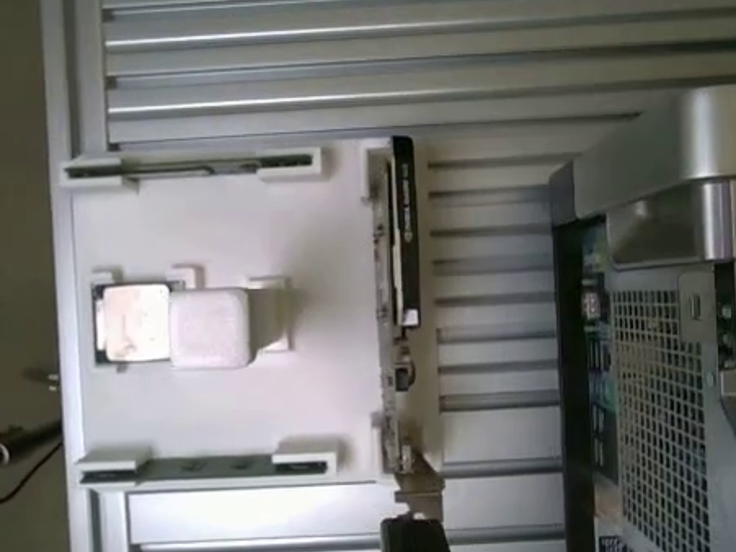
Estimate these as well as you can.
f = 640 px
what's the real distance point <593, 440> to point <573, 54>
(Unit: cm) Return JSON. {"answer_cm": 22.1}
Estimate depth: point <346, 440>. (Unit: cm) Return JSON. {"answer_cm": 36.6}
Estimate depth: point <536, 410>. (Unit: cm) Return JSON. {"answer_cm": 37.3}
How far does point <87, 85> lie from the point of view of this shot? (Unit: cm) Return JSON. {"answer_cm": 38.5}
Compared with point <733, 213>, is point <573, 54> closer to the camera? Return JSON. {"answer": false}
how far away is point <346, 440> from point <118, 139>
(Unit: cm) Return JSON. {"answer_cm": 22.4}
